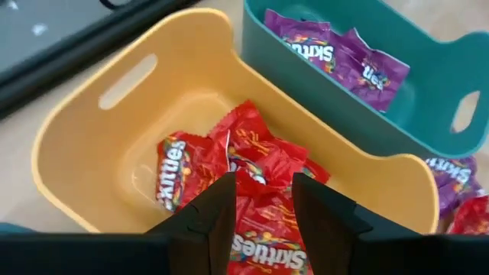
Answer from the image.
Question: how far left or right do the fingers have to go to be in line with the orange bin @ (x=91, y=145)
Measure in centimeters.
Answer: 10.3 centimeters left

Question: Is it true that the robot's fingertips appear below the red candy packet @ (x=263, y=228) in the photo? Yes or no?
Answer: No

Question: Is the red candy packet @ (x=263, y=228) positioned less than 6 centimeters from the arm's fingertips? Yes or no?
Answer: No

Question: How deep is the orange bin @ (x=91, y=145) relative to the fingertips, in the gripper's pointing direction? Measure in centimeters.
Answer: 4.0 centimeters

